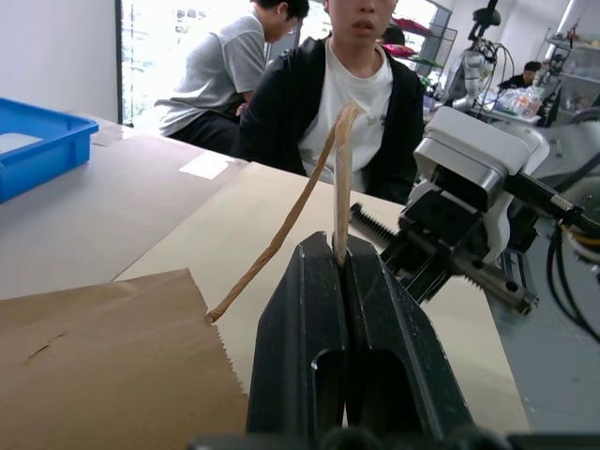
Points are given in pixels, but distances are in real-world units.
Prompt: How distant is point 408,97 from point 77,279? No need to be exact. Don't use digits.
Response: eighty-nine centimetres

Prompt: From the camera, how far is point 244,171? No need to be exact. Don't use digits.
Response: sixty-nine centimetres

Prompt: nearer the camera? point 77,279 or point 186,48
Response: point 77,279

